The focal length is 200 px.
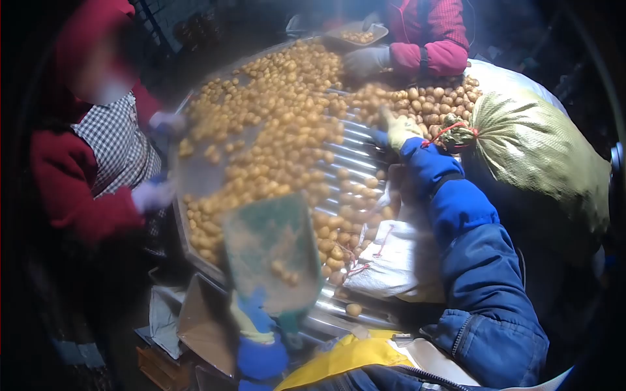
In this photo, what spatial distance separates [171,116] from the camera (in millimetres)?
555

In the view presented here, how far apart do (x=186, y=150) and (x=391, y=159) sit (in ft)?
2.19

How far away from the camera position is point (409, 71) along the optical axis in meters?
0.47

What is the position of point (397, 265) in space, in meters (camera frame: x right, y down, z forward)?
(0.155, 0.142, 0.364)

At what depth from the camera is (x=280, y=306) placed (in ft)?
1.17

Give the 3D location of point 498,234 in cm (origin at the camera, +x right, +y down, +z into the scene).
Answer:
(23.1, 5.2, 17.9)

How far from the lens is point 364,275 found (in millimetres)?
382

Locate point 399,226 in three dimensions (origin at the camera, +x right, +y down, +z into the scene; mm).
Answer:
(168, 68, 400)

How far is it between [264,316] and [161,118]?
0.71 metres

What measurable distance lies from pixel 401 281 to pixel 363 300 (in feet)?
0.38

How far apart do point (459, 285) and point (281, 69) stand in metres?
0.82

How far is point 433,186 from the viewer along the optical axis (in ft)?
1.01

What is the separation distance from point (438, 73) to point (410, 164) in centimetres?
32.0

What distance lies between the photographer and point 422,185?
0.34 m

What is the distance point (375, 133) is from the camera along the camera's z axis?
0.52 meters

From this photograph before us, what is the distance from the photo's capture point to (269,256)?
1.376 ft

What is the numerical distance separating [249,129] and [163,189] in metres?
0.34

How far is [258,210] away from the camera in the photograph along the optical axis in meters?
0.40
